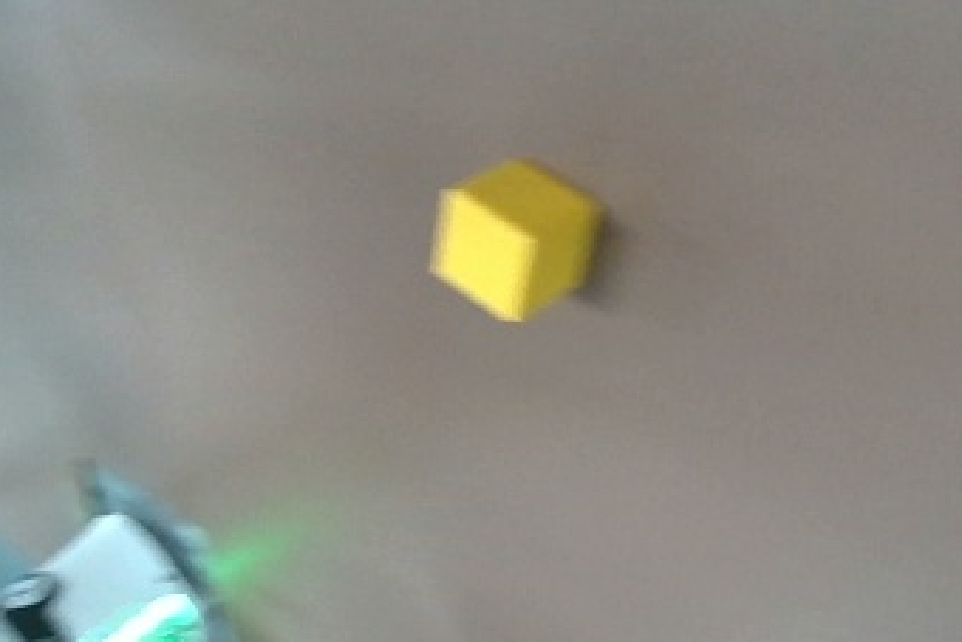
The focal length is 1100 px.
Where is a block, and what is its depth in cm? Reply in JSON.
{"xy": [513, 230], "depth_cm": 46.2}
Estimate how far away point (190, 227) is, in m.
0.73
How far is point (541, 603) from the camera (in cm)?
66.6
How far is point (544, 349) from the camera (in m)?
0.56
